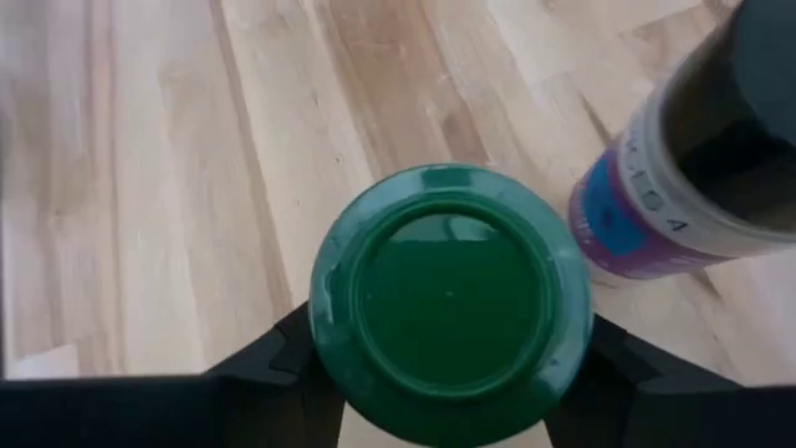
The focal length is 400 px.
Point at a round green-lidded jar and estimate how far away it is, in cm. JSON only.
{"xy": [449, 305], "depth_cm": 6.2}
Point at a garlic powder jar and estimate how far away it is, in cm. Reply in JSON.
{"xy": [697, 148], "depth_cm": 7.5}
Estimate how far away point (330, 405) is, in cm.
7.4
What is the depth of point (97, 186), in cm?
20.5
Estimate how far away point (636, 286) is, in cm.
16.0
